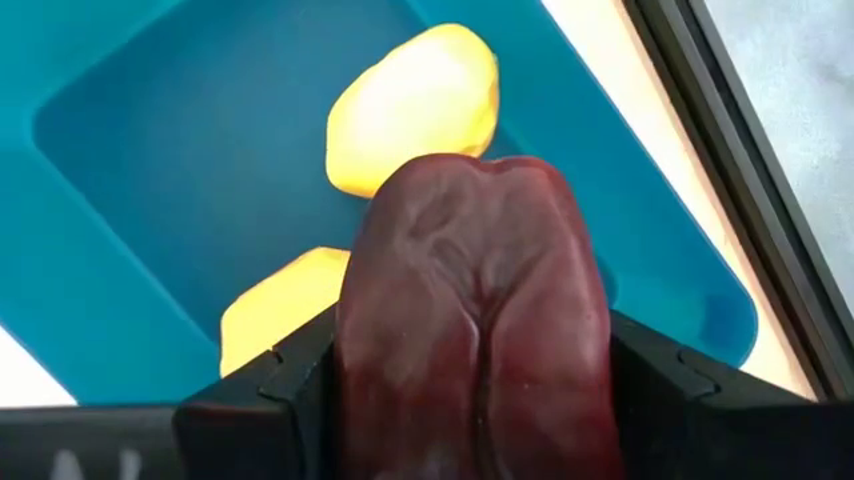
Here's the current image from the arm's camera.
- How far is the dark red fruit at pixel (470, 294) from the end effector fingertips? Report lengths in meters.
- 0.038 meters from the fingertips.
